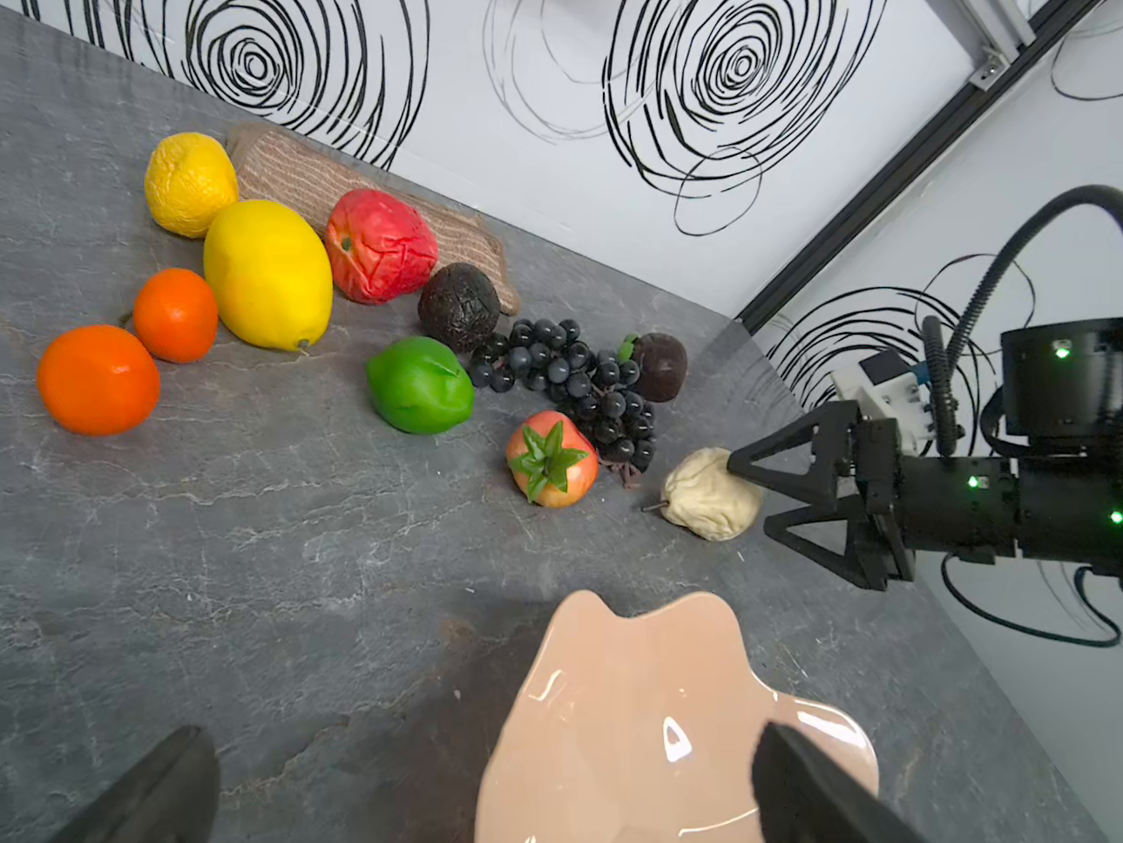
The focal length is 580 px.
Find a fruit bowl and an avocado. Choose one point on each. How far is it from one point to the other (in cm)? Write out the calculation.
Fruit bowl: at (619, 831), depth ≈ 26.5 cm
Avocado: at (462, 301), depth ≈ 40.4 cm
Gap across the image ≈ 26.2 cm
Depth gap = 40.4 - 26.5 = 13.9 cm
Straight-line distance = √(gap across the image² + depth gap²) = √(26.2² + 13.9²) = 29.7 cm
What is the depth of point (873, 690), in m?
0.464
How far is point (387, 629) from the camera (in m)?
0.275
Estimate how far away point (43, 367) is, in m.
0.237
